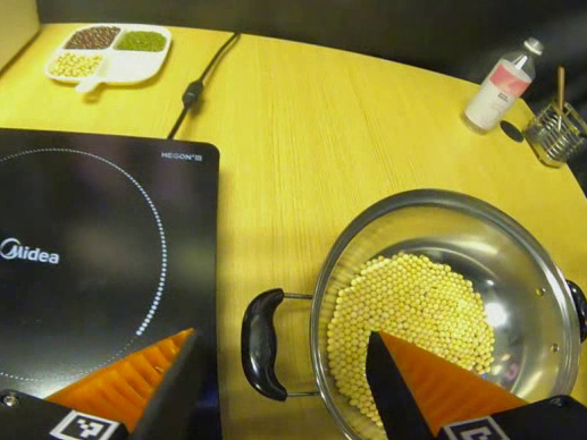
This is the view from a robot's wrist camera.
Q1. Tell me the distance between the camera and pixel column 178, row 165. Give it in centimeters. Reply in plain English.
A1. About 27.4 centimeters.

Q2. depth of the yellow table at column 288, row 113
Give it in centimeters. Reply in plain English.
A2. Depth: 41.1 centimeters.

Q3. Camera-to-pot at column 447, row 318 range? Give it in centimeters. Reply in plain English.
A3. It's 28.6 centimeters away.

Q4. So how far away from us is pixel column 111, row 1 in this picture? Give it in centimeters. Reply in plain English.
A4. Approximately 38.9 centimeters.

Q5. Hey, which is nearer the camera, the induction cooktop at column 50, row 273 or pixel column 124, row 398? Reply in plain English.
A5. Pixel column 124, row 398 is nearer the lens.

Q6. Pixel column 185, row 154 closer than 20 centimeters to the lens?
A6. no

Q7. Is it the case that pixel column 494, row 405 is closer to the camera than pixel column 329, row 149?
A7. yes

